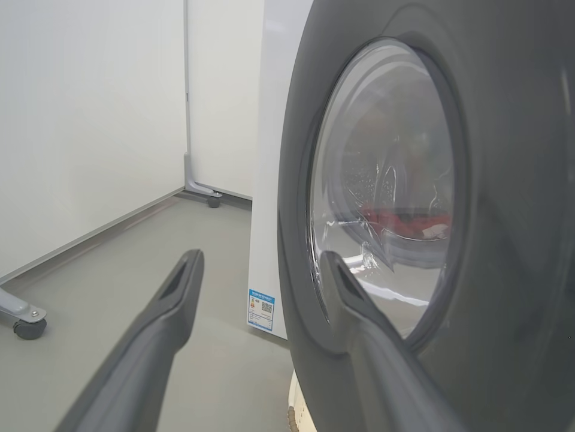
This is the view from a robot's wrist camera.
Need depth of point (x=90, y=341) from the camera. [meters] 0.592m
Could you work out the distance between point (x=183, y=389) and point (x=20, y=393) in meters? 0.289m
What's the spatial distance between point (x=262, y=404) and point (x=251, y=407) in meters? 0.022m
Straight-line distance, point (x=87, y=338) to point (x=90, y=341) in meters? 0.011m
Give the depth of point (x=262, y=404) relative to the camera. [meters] 0.546m
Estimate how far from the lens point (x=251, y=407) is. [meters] 0.538m
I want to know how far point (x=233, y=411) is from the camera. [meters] 0.528m
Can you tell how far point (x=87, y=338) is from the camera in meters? 0.595m
